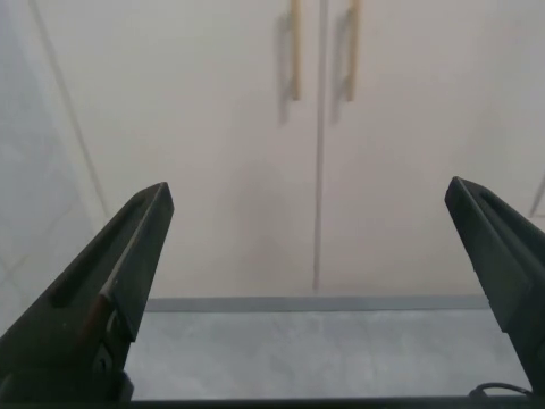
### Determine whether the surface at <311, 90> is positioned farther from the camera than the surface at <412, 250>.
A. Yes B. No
B.

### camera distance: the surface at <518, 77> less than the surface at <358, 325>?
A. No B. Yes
B.

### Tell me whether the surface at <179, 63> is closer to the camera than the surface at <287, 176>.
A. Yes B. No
A.

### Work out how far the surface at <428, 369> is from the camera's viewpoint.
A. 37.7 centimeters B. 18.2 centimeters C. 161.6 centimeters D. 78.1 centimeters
D.

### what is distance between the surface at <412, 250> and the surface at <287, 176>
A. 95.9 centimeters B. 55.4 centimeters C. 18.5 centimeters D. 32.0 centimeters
D.

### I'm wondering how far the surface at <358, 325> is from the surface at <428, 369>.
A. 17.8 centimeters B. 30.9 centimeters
A.

